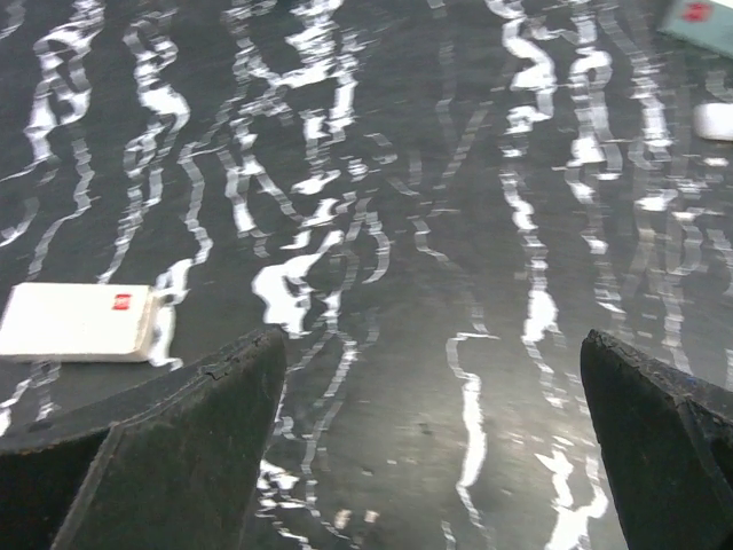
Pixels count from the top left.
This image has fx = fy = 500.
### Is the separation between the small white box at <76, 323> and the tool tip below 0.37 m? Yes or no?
yes

